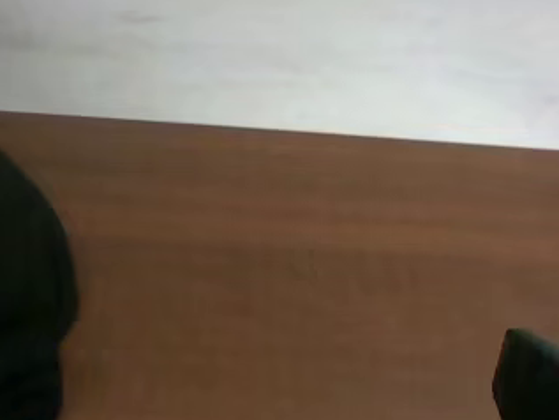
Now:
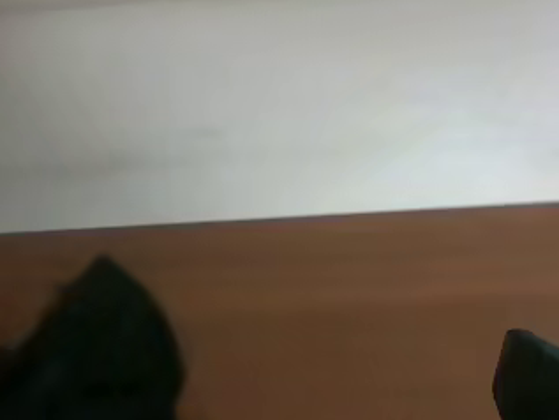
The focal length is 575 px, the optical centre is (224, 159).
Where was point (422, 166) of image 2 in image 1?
[396, 92]
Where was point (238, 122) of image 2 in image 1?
[178, 8]
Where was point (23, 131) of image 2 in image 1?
out of view
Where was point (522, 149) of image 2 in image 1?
[518, 88]
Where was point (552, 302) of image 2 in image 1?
[508, 267]
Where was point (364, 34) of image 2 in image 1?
out of view
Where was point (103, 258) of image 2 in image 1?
out of view
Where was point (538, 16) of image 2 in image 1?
out of view
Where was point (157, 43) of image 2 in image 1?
out of view
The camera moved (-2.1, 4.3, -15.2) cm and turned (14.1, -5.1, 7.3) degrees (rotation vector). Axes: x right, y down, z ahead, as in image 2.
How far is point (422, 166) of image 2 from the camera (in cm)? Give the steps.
Same point in image 1: (396, 92)
Lens distortion: small
With the camera's turn undone = (396, 92) rotated by (-14.1, 5.1, -7.3) degrees = (452, 209)
Disparity in y = 209 - 166 = 43 px
Pixels from centre = 209 - 159 = 50 px
Depth = (focal length * move down - pixels from centre * move ahead) / disparity = (575 * 4.3 - 50 * (-15.2)) / 43 = (2472.5 - (-760)) / 43 = 3232.5 / 43 = 75.2 cm
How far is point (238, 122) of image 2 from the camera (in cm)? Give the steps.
Same point in image 1: (178, 8)
Lens distortion: small
With the camera's turn undone = (178, 8) rotated by (-14.1, 5.1, -7.3) degrees = (221, 156)
Disparity in y = 156 - 122 = 34 px
Pixels from centre = 156 - 159 = -3 px
Depth = (focal length * move down - pixels from centre * move ahead) / disparity = (575 * 4.3 - (-3) * (-15.2)) / 34 = (2472.5 - 45.6) / 34 = 2426.9 / 34 = 71.4 cm
